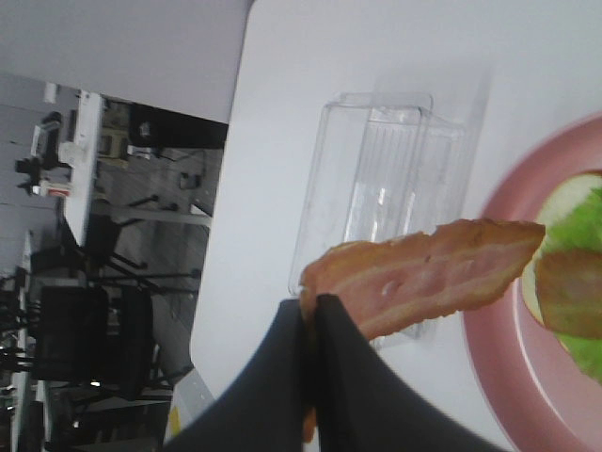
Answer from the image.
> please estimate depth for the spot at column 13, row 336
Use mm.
It's 3002 millimeters away.
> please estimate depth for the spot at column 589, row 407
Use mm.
It's 271 millimeters away.
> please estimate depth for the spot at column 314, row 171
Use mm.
It's 462 millimeters away.
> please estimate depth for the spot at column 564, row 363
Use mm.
It's 285 millimeters away.
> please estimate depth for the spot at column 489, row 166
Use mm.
It's 352 millimeters away.
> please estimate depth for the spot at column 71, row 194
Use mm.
It's 2211 millimeters away.
